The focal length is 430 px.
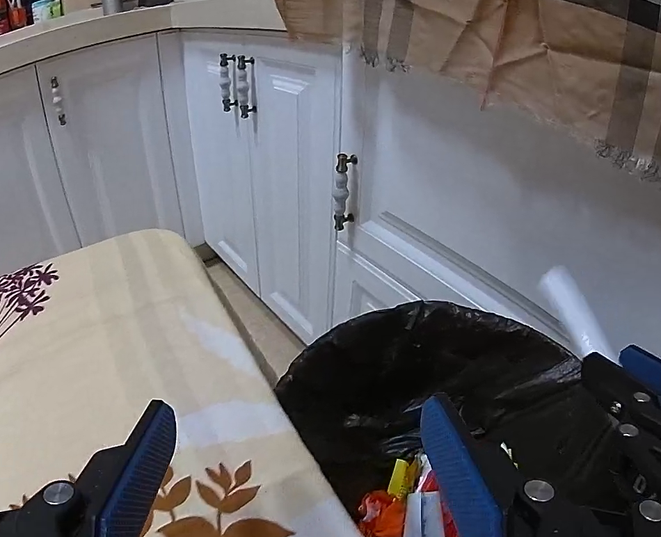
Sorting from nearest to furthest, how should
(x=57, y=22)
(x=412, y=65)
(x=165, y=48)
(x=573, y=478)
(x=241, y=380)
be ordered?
(x=241, y=380) → (x=573, y=478) → (x=412, y=65) → (x=165, y=48) → (x=57, y=22)

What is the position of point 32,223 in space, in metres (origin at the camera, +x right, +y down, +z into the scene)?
(-0.723, -0.123, 0.855)

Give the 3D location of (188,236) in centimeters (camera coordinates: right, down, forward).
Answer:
(-41.0, -9.7, 118.9)

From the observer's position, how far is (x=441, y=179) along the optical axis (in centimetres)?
47.5

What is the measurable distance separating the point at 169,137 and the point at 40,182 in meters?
0.347

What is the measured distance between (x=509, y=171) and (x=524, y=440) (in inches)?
10.08

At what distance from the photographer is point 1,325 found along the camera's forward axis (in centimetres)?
21.6

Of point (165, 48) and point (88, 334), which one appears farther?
point (165, 48)

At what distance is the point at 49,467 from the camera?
14.8 cm

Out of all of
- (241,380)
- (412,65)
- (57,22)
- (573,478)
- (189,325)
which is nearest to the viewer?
(241,380)

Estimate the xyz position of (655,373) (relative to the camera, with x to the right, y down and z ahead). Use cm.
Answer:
(15.0, 4.4, 15.0)

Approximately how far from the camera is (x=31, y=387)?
0.182 m

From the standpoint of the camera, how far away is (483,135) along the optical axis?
0.406m

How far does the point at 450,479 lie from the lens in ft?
0.299

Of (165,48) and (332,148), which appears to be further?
(165,48)

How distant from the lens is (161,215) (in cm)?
110.7

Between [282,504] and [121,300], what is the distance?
162mm

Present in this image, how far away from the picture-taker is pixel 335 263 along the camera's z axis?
0.718 meters

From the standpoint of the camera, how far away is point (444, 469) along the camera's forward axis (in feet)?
0.316

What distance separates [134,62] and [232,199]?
41.6 centimetres

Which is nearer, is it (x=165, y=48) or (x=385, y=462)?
(x=385, y=462)

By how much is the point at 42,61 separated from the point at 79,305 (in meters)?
0.805

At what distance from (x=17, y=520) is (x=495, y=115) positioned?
44.9 cm
